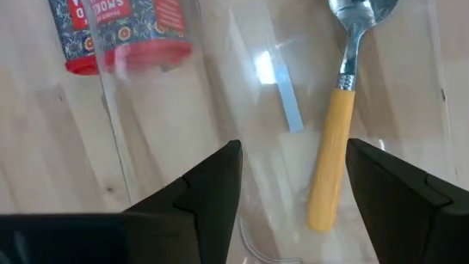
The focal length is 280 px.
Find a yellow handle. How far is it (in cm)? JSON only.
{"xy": [323, 189], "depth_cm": 18.0}
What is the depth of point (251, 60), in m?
0.187
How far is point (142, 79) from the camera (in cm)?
20.4
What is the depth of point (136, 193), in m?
0.218
